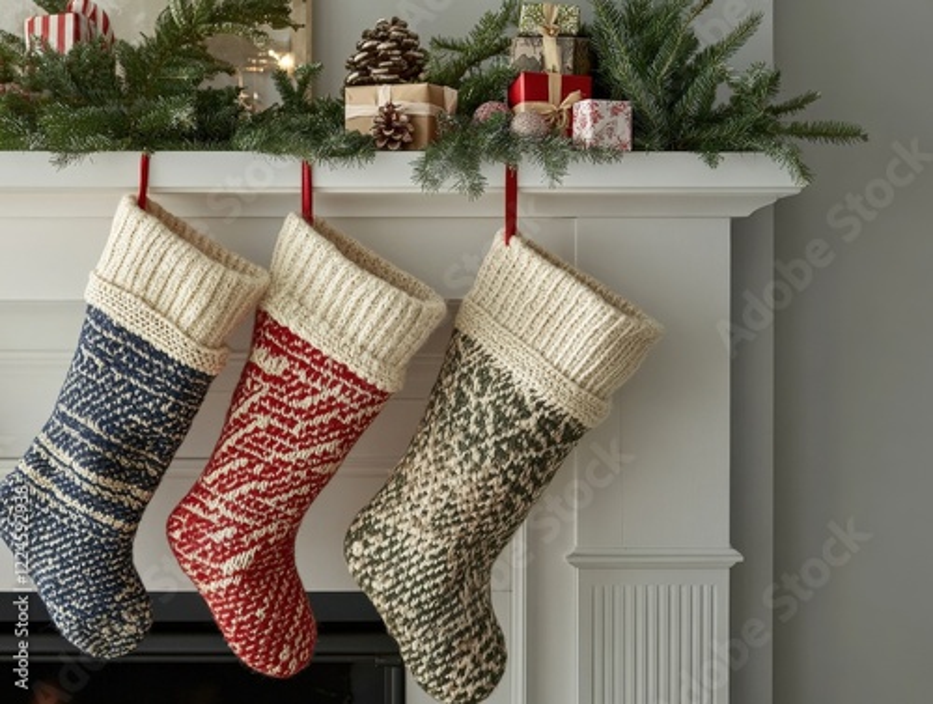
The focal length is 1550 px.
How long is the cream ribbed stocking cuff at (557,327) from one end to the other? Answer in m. About 0.2 m.
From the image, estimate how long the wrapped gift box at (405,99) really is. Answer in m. About 0.1 m.
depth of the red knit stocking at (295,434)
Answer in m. About 1.5 m.
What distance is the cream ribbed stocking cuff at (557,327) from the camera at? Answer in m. About 1.5 m.
